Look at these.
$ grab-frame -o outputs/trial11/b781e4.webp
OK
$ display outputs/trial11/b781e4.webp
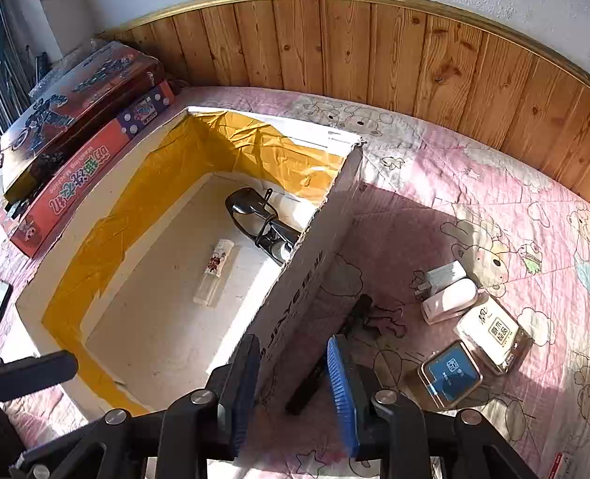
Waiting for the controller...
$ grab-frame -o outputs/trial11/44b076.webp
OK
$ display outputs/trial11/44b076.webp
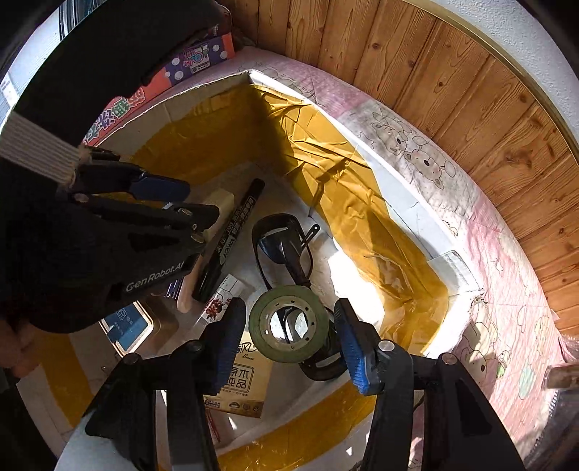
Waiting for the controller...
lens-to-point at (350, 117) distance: 30.7 cm
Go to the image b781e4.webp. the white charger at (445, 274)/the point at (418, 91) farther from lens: The point at (418, 91)
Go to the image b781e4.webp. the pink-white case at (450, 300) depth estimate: 24.7 cm
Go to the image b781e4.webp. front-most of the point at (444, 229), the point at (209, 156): The point at (444, 229)
